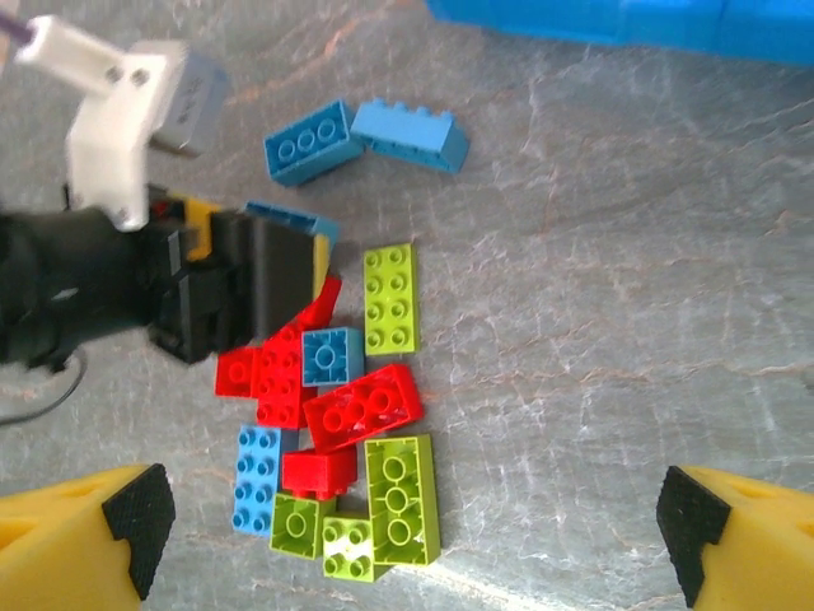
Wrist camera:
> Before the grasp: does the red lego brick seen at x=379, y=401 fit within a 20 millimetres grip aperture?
no
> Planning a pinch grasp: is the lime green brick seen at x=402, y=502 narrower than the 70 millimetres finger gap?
yes
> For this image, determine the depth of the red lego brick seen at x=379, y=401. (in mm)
278 millimetres
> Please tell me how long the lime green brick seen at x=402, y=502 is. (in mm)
63 millimetres
